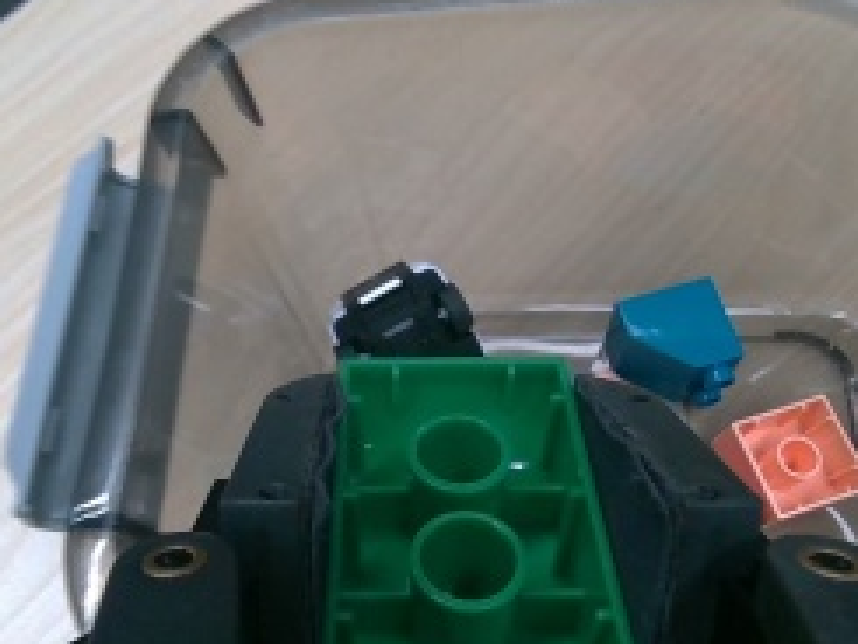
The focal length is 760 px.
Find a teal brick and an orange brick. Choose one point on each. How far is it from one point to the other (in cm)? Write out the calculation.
Teal brick: pixel (674, 337), depth ≈ 23.6 cm
Orange brick: pixel (800, 460), depth ≈ 23.0 cm
Gap across the image ≈ 5.2 cm
Depth gap = 23.6 - 23.0 = 0.6 cm
Straight-line distance = sqrt(gap across the image^2 + depth gap^2) = sqrt(5.2^2 + 0.6^2) = 5.2 cm
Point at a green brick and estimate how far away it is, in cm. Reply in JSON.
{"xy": [474, 544], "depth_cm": 8.7}
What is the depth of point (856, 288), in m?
0.275
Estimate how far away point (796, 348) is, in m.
0.266
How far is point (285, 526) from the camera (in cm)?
7.5
